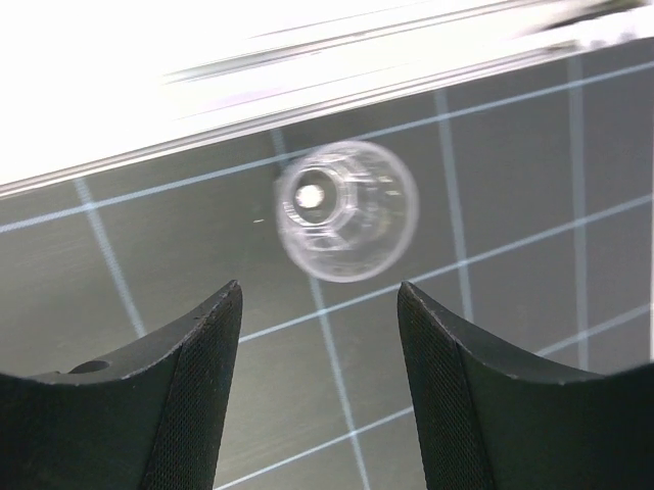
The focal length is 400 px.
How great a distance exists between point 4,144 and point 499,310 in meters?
0.332

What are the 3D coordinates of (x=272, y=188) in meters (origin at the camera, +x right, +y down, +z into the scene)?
(-0.033, -0.035, 0.241)

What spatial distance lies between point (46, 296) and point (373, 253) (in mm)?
193

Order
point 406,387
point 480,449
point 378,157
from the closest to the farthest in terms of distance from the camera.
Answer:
1. point 480,449
2. point 378,157
3. point 406,387

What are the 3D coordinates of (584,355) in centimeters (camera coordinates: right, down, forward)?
(22.6, 9.6, 35.1)

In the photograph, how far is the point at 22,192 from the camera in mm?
205

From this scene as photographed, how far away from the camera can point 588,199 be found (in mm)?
313

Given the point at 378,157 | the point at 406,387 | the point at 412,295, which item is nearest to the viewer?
the point at 412,295

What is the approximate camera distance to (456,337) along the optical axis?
96 mm

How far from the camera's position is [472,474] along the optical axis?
80mm

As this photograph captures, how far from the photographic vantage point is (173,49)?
8.25 inches

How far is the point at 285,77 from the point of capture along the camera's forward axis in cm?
23.0

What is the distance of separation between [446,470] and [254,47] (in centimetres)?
21.7

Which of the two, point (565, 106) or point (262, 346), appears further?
point (565, 106)

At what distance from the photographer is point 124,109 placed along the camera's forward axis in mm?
209

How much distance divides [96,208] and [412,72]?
0.664ft

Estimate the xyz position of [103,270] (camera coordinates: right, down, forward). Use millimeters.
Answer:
(-127, 13, 225)

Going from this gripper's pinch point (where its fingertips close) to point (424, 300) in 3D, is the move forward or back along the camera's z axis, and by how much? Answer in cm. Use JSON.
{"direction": "back", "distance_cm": 2.2}

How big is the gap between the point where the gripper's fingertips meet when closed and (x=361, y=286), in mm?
127

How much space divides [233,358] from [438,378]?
0.072 m

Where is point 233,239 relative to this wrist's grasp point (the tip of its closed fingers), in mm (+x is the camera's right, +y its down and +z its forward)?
(-54, -23, 92)

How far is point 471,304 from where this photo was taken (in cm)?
30.3

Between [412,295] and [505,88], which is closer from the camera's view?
[412,295]

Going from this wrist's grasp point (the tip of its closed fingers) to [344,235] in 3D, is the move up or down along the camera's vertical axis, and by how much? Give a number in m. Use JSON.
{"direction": "up", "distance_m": 0.026}

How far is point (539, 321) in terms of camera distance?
1.072ft

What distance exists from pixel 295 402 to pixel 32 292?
0.570ft

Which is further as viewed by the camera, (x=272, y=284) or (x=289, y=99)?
(x=272, y=284)
